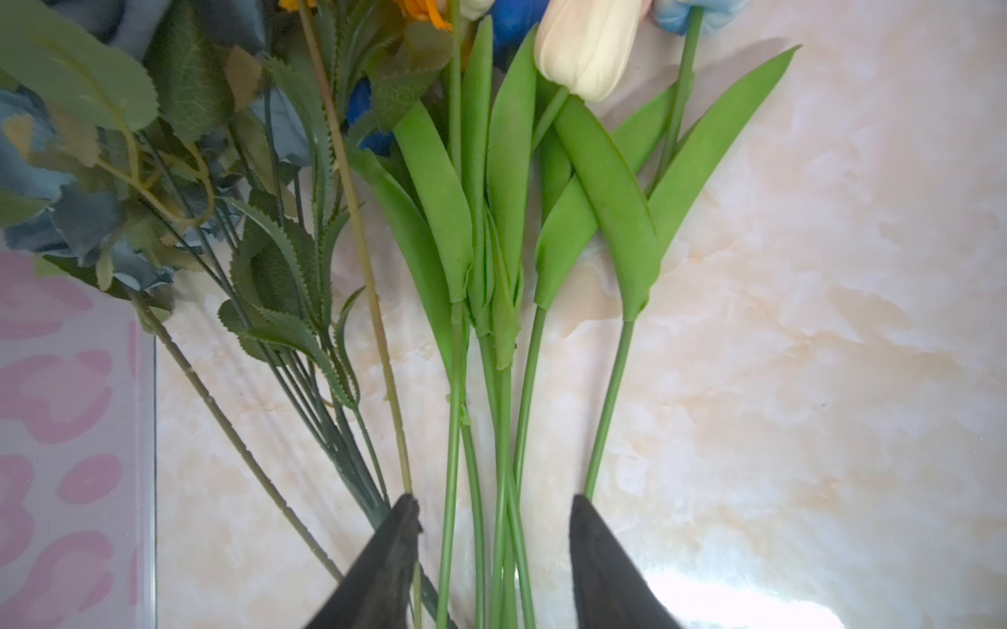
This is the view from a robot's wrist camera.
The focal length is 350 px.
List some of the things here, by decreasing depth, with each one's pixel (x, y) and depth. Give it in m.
1. blue artificial flower: [291, 144], 0.152 m
2. blue artificial flower: [360, 100], 0.128 m
3. white tulip: [584, 47], 0.115 m

